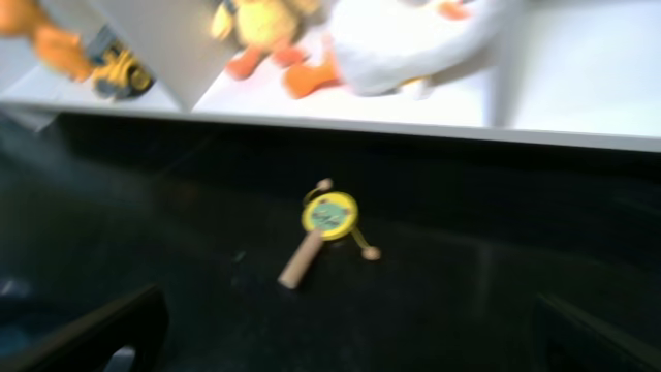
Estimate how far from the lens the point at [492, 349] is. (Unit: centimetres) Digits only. 23.4
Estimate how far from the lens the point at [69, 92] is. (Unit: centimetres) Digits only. 50.6
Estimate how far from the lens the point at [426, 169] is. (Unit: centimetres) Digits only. 34.0
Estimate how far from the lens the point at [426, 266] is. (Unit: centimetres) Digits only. 28.4
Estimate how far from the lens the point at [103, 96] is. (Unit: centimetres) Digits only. 43.1
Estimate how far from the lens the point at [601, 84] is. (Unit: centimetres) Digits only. 22.7
